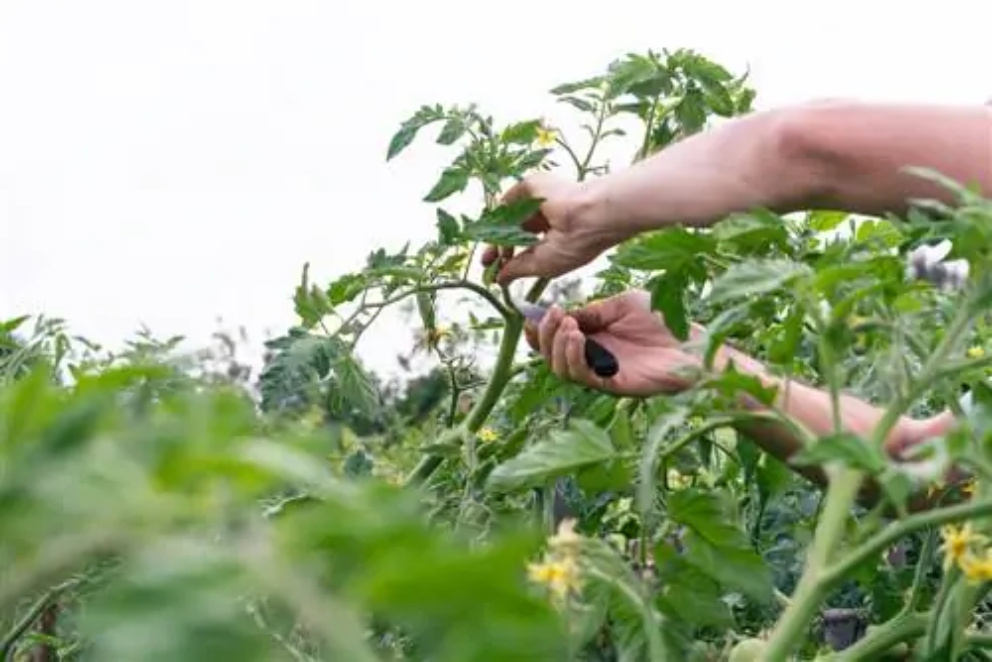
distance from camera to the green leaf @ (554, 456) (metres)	1.4
